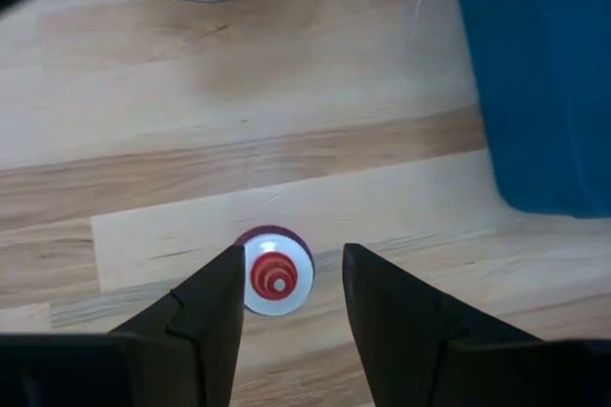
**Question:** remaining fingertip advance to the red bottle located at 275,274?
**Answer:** 1.3 cm

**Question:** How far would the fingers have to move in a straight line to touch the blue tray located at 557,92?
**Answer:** 15.4 cm

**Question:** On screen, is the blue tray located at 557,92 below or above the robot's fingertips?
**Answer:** above

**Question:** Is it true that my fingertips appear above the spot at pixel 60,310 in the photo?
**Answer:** yes

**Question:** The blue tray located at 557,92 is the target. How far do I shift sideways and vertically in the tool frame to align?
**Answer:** right: 12.3 cm and up: 4.1 cm

